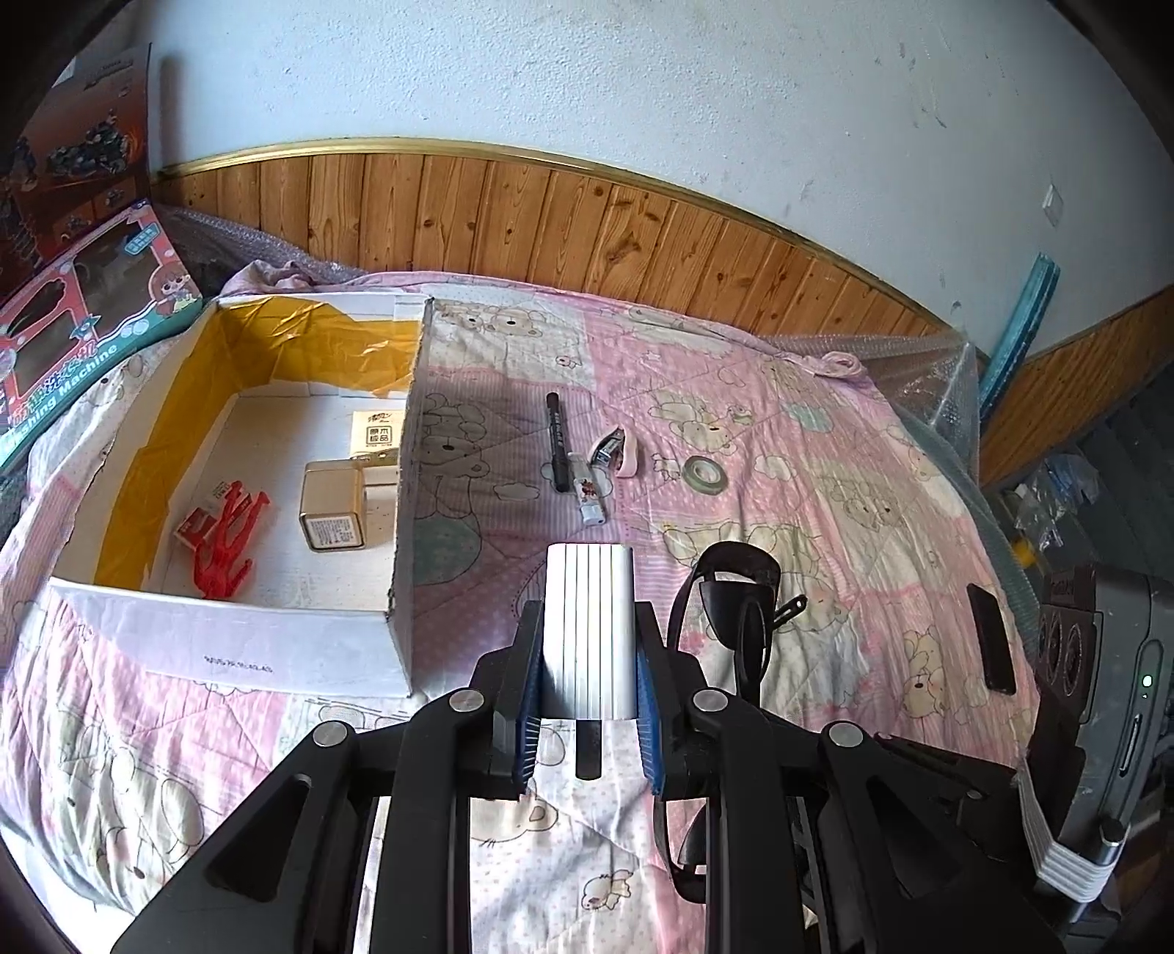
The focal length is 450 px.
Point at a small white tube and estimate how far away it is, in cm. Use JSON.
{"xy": [588, 500], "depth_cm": 39.4}
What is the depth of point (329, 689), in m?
0.228
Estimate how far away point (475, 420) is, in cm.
44.0
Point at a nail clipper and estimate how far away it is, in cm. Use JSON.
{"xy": [614, 452], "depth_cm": 44.3}
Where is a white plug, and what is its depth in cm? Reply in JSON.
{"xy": [591, 630], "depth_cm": 9.5}
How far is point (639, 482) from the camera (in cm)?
43.6
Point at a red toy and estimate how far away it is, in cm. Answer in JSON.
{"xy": [227, 543], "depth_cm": 26.2}
